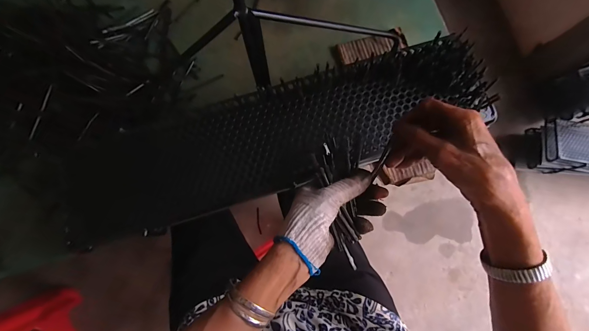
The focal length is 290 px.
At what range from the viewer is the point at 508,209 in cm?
26.3

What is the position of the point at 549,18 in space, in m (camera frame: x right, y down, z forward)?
(0.897, -0.517, 1.003)

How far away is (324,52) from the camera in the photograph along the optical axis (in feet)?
1.70

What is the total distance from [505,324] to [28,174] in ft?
2.23

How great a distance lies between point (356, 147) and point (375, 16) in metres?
0.30

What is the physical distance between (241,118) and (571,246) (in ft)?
4.50

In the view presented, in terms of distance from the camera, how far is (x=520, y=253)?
0.900 feet

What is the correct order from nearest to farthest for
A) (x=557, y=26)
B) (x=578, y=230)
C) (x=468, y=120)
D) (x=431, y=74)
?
(x=468, y=120), (x=431, y=74), (x=557, y=26), (x=578, y=230)

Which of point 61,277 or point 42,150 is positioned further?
point 61,277

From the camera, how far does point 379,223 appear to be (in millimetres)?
1032

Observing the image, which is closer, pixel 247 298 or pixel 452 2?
pixel 247 298

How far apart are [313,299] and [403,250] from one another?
68.4cm

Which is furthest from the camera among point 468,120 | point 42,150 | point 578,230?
point 578,230

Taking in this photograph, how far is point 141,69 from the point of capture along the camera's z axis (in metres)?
0.49

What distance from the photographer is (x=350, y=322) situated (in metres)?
0.42

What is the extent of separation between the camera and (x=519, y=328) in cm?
29.9

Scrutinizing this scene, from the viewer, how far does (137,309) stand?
0.98 m

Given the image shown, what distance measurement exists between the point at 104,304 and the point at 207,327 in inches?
35.12

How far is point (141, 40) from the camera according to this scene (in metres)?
0.51

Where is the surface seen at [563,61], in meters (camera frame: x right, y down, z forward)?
(0.948, -0.367, 1.006)

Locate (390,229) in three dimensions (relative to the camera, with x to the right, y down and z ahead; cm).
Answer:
(35.3, 23.4, 104.3)

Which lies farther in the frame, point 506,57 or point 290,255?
point 506,57

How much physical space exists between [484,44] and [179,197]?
1327mm
